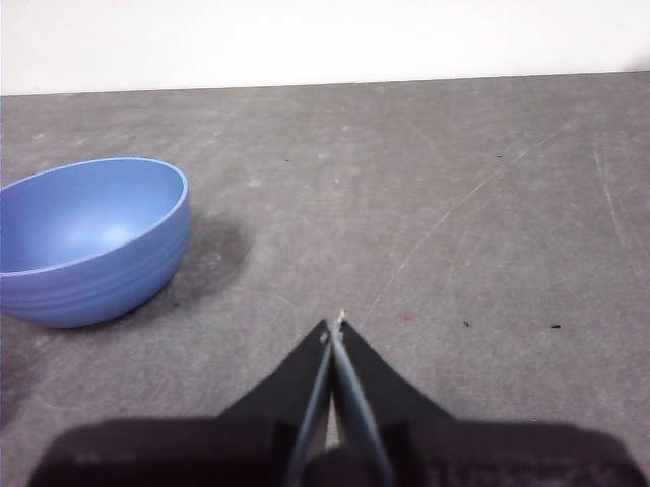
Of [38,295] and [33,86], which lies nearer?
[38,295]

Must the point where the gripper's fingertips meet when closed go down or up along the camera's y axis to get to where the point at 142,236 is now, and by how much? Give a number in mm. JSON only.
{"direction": "up", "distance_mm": 33}

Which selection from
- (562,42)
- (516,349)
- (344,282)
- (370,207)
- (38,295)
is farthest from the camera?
(562,42)

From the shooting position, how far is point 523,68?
0.71m

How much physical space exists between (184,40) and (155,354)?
61.0cm

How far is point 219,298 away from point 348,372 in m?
0.24

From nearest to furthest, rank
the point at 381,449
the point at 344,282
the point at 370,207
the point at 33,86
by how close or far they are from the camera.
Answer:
1. the point at 381,449
2. the point at 344,282
3. the point at 370,207
4. the point at 33,86

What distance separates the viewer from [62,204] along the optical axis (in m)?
0.35

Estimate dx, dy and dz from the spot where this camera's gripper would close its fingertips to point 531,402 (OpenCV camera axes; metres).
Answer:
(0.102, 0.054, 0.116)

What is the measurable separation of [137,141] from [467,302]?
473 mm

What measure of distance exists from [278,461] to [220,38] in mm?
773

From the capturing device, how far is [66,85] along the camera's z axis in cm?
79.8

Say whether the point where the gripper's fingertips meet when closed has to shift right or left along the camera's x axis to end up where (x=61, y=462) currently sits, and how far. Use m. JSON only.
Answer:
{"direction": "left", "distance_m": 0.032}

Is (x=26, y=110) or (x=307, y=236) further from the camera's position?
(x=26, y=110)

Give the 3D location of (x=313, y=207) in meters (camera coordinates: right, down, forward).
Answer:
(-0.018, -0.032, 0.420)

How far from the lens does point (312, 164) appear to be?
49.6 centimetres

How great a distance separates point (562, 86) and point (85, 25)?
735 millimetres

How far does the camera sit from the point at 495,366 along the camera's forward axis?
258mm

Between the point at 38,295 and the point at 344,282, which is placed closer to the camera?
the point at 38,295

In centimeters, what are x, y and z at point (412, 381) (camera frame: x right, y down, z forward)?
(4.4, 7.8, 25.4)

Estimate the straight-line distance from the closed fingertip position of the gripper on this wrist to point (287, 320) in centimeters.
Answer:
18.2

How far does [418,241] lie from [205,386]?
19.2 centimetres

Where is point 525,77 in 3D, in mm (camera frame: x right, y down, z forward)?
(291, -249, 696)

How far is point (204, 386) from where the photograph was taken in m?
0.26

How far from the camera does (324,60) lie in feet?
2.40

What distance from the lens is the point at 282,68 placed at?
0.74 m

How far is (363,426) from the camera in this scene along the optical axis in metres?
0.08
